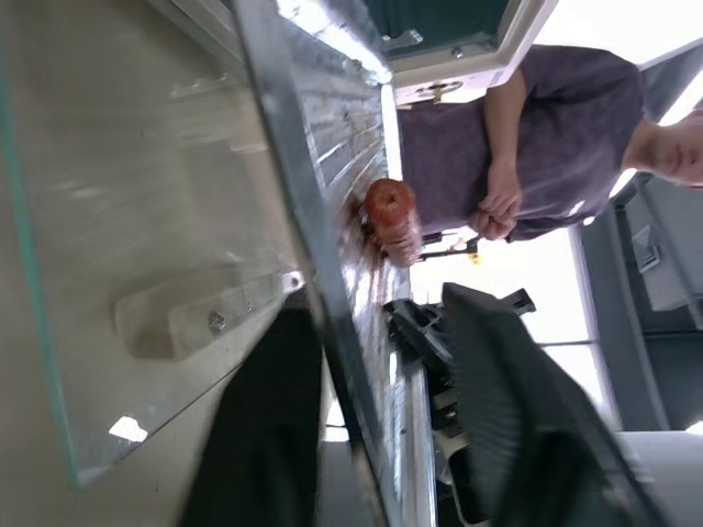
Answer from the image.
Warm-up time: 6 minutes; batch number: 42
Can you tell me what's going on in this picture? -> It's a sideways view of black gripper fingers near a shiny metal surface with a reddish, rounded object on it, while someone in a dark purple shirt stands nearby.
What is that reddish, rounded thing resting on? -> A shiny metal surface
Distance between point (133, 251) and the person at pixel (526, 144) please -> 0.877 metres
When you look at this photo, can you tell me which of the two, the person at pixel (526, 144) or point (214, 346), is positioned farther away from the camera that took it? -> The person at pixel (526, 144)
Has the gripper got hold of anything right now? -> No, its fingers don't appear to be holding anything.
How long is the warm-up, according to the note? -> 6 minutes
